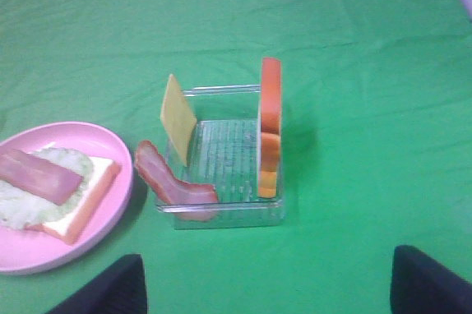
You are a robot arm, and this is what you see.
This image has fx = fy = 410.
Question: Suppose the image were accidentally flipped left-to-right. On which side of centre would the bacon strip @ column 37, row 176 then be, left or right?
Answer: right

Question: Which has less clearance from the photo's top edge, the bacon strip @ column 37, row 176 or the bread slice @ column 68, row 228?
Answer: the bacon strip

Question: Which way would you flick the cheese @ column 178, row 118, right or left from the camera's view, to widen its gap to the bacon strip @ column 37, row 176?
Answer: right

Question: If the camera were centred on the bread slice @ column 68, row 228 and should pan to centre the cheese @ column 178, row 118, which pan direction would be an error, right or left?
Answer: left

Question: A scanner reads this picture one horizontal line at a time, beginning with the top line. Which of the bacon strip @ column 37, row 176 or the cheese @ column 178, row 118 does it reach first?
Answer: the cheese

